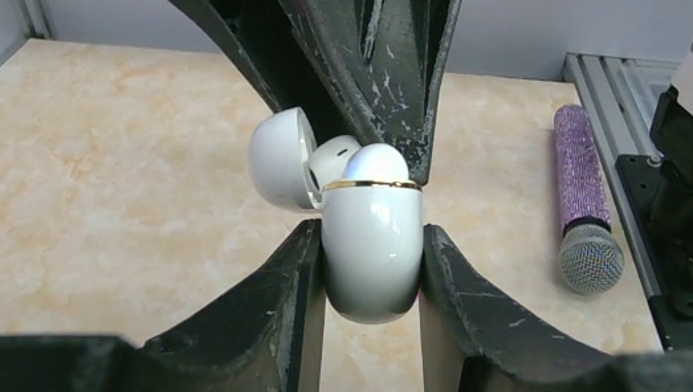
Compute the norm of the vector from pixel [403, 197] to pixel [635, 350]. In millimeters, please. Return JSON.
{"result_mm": 422}
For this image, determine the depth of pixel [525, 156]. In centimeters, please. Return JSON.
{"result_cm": 60.1}
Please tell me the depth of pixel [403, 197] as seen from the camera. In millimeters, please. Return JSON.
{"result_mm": 120}
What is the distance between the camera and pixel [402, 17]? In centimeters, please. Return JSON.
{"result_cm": 15.9}
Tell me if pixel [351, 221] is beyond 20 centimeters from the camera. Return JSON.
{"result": false}
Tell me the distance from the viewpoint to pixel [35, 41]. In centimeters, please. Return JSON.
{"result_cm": 74.5}
